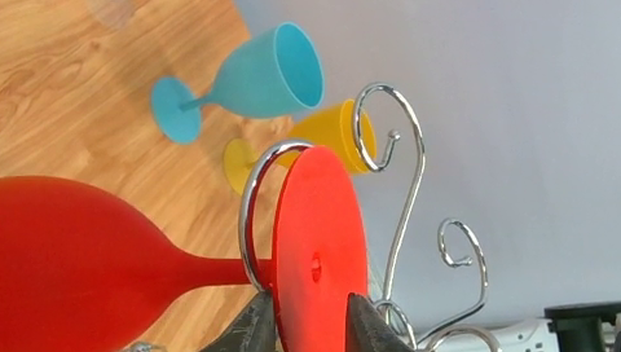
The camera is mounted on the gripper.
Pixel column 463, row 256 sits 90.6 cm from the camera.
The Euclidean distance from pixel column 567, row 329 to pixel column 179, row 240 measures 45.4 cm.
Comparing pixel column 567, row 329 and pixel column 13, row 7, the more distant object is pixel column 567, row 329.
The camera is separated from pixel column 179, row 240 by 59.4 cm.
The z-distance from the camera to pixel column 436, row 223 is 89.4 cm.
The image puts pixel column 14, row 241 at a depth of 14.4 cm.
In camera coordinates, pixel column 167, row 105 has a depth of 61.9 cm.
